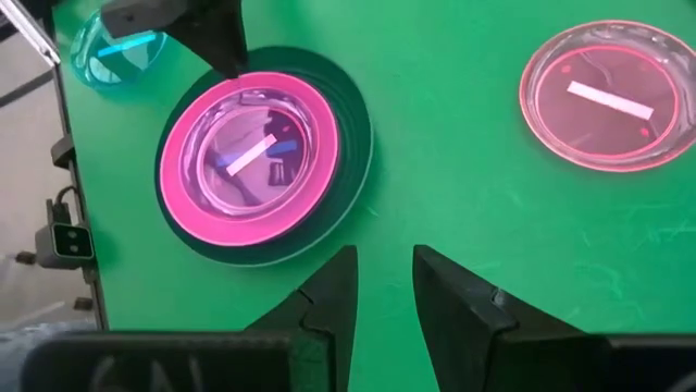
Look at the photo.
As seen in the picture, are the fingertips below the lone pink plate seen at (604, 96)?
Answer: yes
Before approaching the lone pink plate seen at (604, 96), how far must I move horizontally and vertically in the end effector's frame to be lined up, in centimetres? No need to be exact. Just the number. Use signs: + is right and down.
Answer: (23, -3)
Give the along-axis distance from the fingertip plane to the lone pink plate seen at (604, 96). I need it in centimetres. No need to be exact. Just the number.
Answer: 25
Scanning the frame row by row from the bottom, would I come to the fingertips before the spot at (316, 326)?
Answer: no
